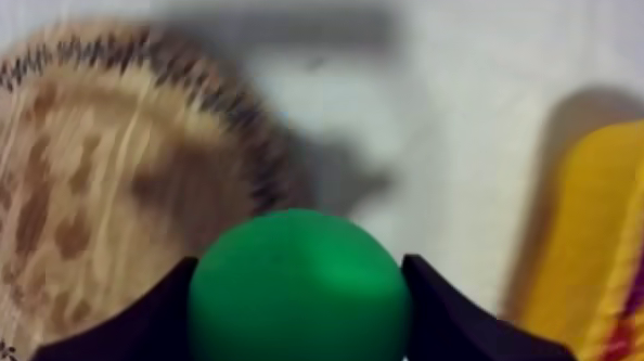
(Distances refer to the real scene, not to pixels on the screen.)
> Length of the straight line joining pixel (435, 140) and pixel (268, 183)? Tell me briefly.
They're about 110 mm apart.
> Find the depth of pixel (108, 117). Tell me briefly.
It's about 243 mm away.
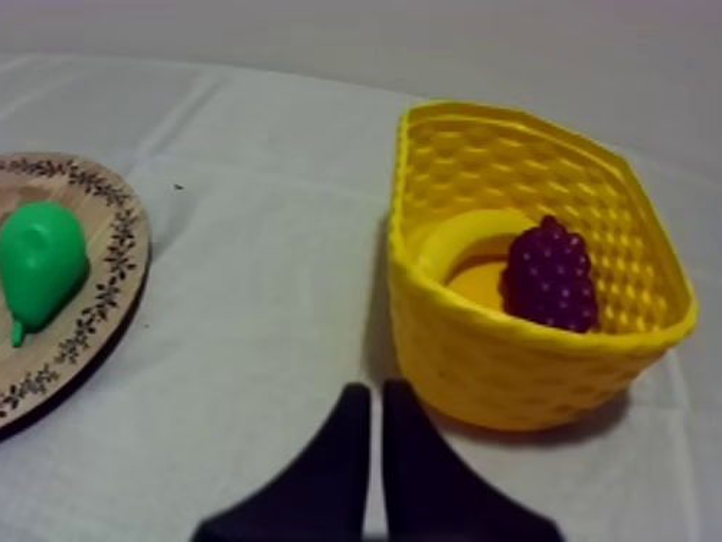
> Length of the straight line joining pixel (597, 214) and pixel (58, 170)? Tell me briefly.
They're about 446 mm apart.
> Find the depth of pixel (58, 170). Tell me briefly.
It's about 431 mm away.
